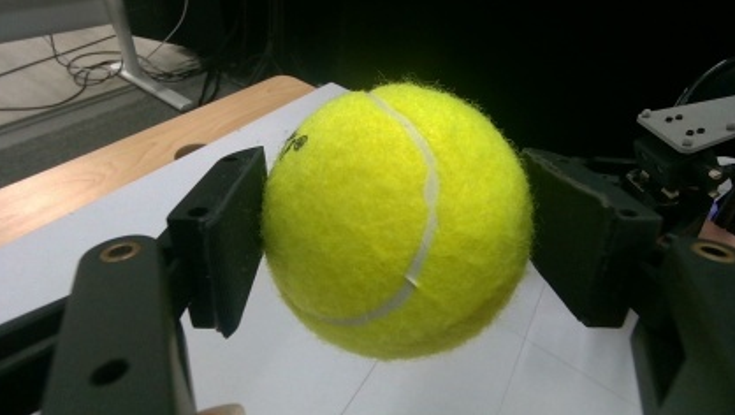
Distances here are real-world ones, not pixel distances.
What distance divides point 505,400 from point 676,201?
20.2 centimetres

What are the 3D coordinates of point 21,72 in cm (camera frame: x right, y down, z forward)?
(-156.6, -61.0, 171.9)

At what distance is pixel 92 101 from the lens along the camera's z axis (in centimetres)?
165.3

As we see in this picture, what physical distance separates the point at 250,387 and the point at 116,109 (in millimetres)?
1784

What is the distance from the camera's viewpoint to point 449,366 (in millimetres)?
297

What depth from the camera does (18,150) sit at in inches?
53.63

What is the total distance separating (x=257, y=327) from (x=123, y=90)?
1.903m

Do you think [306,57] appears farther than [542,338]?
Yes

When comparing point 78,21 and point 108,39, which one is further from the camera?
point 108,39

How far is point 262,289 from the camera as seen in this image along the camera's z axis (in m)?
0.319

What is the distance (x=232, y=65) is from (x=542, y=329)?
1.872 metres

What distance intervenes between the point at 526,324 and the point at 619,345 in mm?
86

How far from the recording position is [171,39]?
6.037ft

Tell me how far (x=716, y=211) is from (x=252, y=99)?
559 mm

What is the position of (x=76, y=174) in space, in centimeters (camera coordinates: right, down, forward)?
(-31.4, -3.5, 40.8)

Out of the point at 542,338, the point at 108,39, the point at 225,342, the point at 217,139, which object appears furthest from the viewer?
the point at 108,39

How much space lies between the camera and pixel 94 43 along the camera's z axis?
6.651 feet

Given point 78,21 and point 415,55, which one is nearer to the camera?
point 415,55

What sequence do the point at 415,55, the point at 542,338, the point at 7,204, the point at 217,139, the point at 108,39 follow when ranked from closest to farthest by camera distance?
the point at 542,338
the point at 7,204
the point at 217,139
the point at 415,55
the point at 108,39

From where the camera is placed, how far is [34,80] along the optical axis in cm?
169.8

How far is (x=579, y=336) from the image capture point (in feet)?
1.108

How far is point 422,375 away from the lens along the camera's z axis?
289mm

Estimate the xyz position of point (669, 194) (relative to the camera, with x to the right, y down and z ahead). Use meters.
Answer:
(0.236, -0.010, 0.296)
